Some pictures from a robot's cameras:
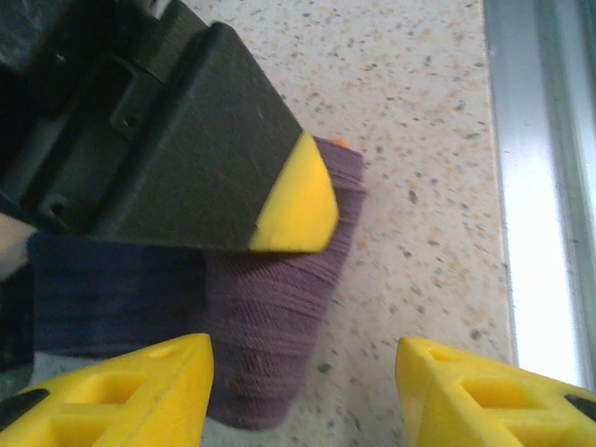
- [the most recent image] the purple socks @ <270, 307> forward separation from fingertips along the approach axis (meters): 0.019
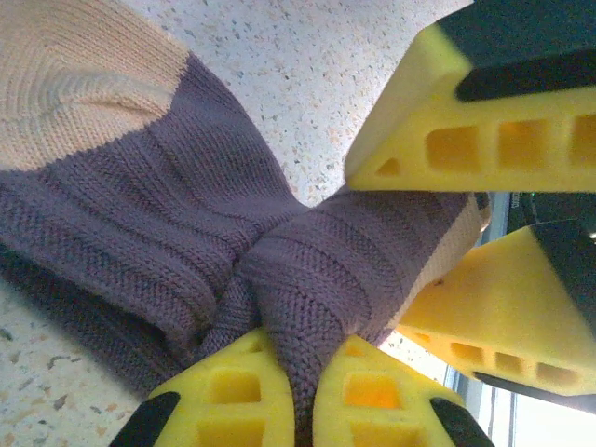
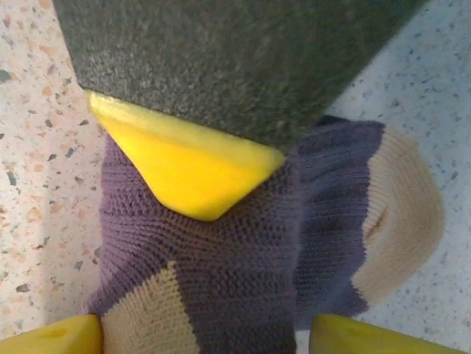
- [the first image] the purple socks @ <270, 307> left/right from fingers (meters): left by 0.010
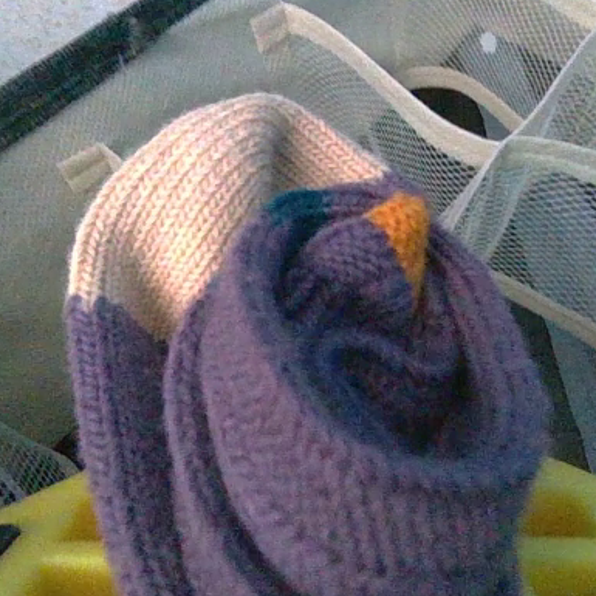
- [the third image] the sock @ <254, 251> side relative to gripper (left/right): right
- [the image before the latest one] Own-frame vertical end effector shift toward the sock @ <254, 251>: up
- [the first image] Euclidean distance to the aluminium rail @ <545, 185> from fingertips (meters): 0.105
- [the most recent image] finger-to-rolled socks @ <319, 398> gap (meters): 0.043
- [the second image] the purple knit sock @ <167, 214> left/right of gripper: left
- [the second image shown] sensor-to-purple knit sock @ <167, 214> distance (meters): 0.094
